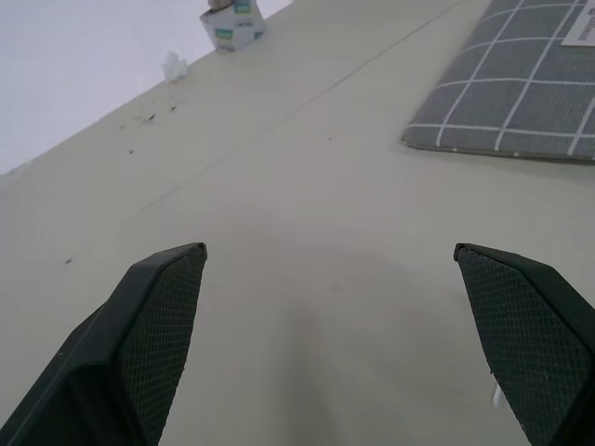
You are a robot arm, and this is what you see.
In this image, the depth of the surface at (493, 283) is roughly 8.3 cm.
The camera depth at the surface at (100, 131) is 55.2 cm.
Measured from the camera, the farther of the surface at (573, 28) and the surface at (151, 80) is the surface at (151, 80).
Relative to the camera, the surface at (543, 351) sits at a depth of 6.7 cm.
Seen from the camera, the surface at (466, 121) lies at a depth of 20.8 cm.
Along the camera's viewing axis, the surface at (588, 52) is 19.9 cm out.
